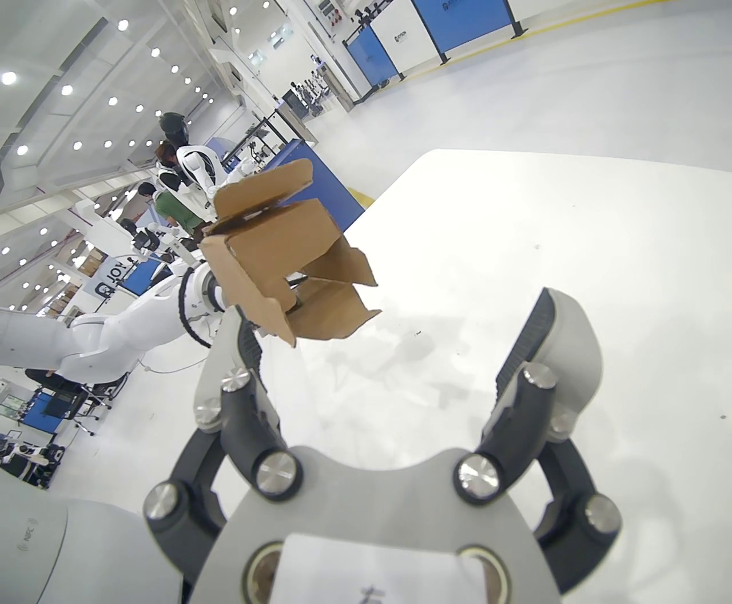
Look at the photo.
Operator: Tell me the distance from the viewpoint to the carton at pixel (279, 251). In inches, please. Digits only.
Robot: 7.3
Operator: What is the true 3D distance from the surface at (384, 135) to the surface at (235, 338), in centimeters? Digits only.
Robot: 388.7
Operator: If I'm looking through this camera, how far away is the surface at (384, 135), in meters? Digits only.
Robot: 3.443
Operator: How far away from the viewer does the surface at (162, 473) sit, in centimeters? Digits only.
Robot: 214.9
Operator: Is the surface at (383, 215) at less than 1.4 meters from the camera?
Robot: Yes
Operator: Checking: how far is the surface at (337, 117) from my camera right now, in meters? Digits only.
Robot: 5.568
